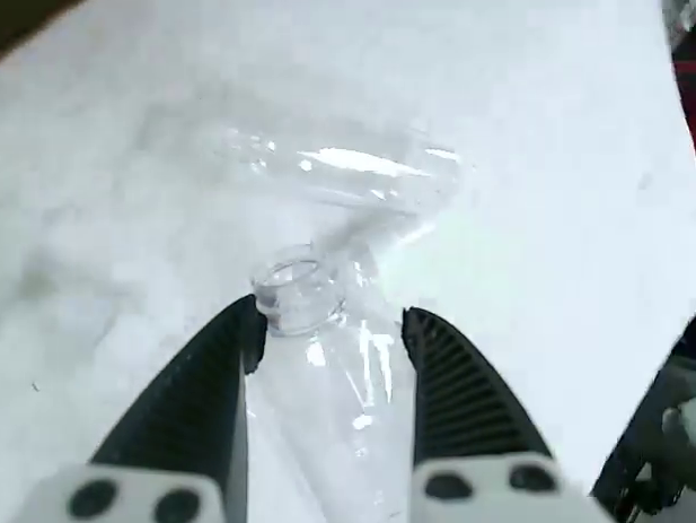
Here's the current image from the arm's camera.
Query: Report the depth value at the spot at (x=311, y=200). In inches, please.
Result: 9.3 in
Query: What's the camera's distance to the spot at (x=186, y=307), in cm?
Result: 21.5 cm
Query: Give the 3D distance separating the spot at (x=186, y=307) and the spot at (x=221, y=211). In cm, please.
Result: 4.3 cm
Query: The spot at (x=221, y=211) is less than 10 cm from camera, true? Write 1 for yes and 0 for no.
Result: 0
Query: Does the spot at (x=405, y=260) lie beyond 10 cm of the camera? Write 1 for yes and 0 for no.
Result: 1
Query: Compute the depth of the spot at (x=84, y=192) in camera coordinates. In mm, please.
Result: 191 mm
